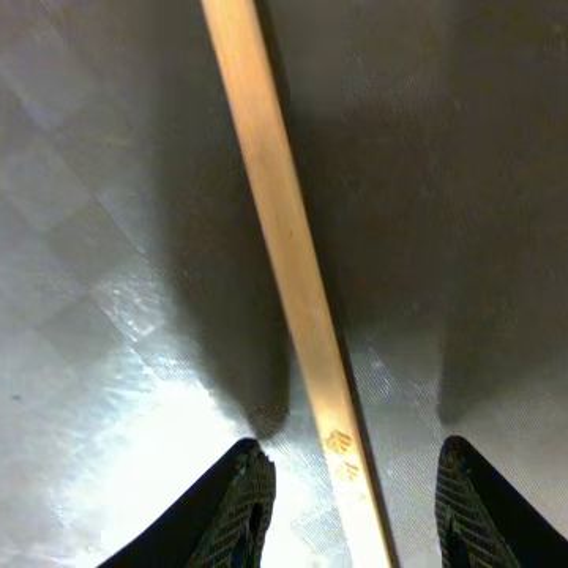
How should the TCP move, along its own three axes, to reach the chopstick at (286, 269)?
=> left by 9 mm, up by 35 mm, forward by 12 mm
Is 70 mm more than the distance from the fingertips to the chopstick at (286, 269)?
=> yes
